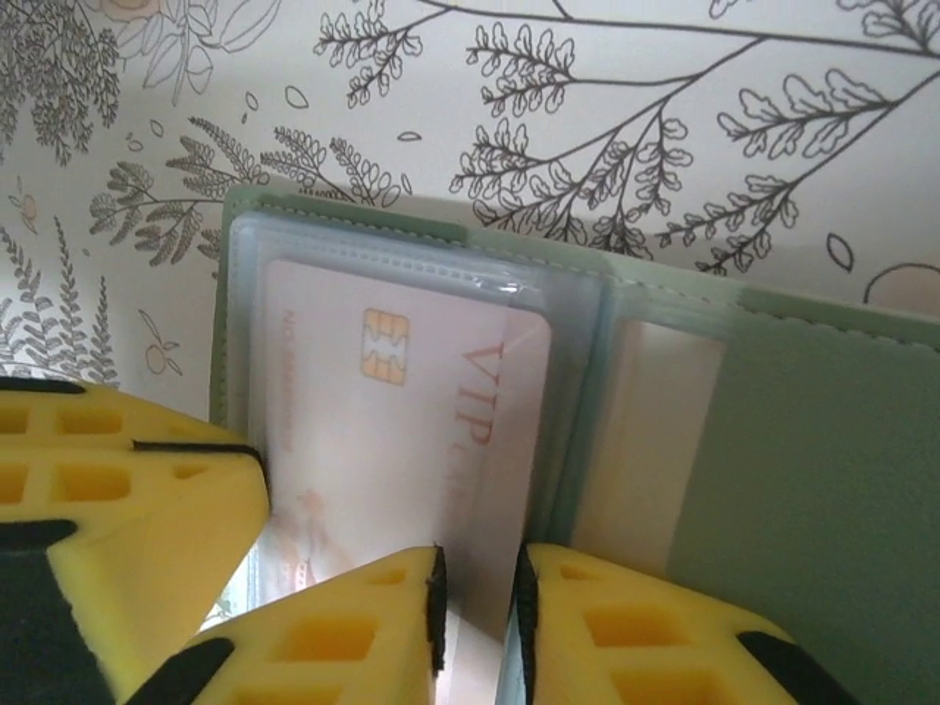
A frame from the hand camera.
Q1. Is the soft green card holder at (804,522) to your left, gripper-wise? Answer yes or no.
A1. no

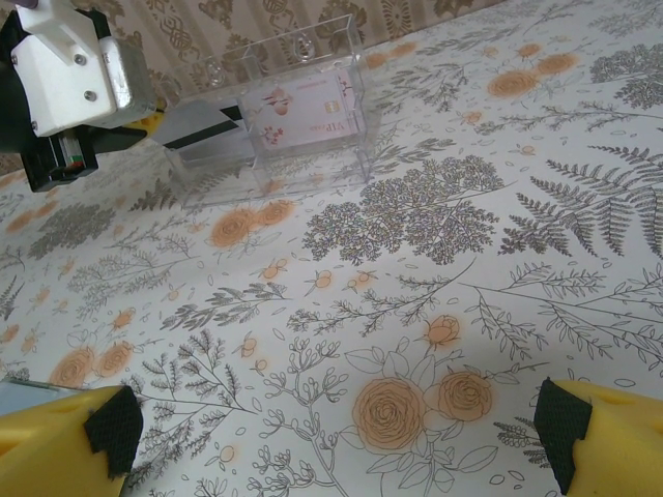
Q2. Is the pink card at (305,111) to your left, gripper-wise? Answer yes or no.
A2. yes

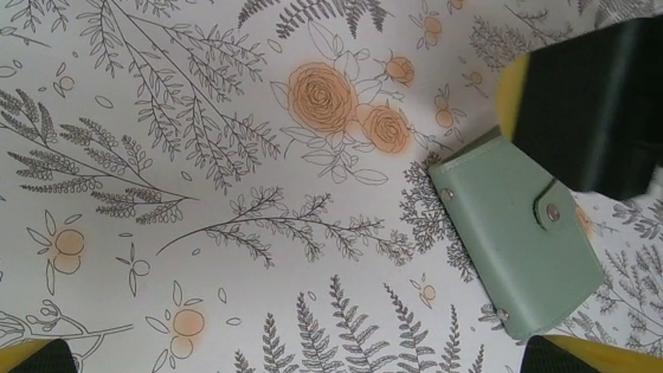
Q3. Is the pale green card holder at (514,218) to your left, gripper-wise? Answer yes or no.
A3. no

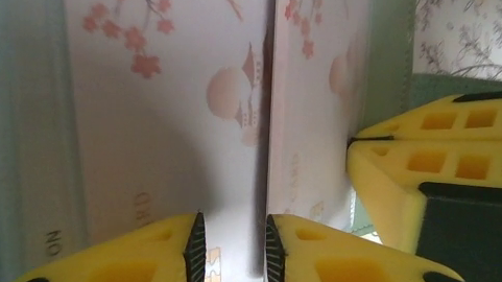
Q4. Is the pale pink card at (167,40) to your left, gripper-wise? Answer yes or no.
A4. yes

